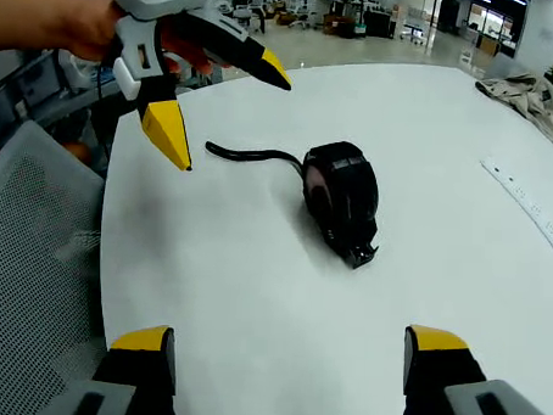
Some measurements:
dist the tape measure near (341, 195) to the spot at pixel (402, 78) ... 22 inches
est. distance the spot at pixel (352, 394) to the spot at pixel (299, 135) ... 13 inches
range to the tape measure near (341, 195) ... 8 inches
3D dist the spot at pixel (473, 220) to the spot at pixel (452, 32) ... 268 inches
the spot at pixel (402, 78) range from camera ... 22 inches
3D dist the spot at pixel (94, 230) to the spot at pixel (495, 135) ... 30 inches
the spot at pixel (495, 135) vs the spot at pixel (473, 220) farther ... The spot at pixel (495, 135)
